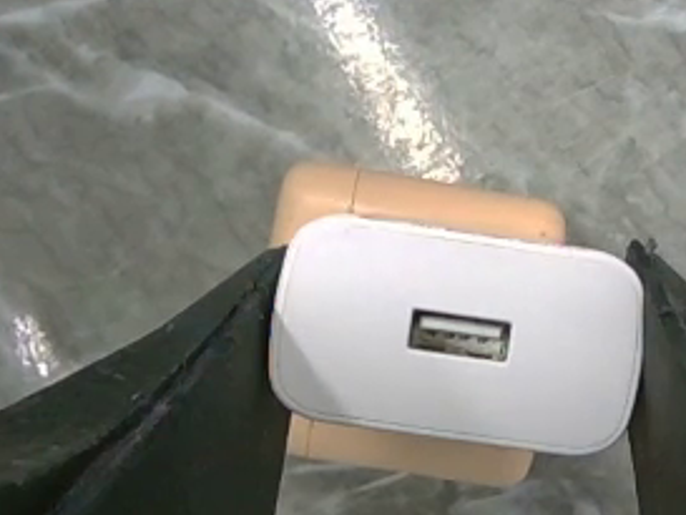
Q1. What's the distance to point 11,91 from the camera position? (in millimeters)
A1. 257

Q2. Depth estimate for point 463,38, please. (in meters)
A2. 0.251

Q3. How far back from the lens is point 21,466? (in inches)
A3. 3.1

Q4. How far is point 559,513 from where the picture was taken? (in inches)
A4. 9.6

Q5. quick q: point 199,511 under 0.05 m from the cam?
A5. No.

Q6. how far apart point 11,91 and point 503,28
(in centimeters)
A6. 12.5

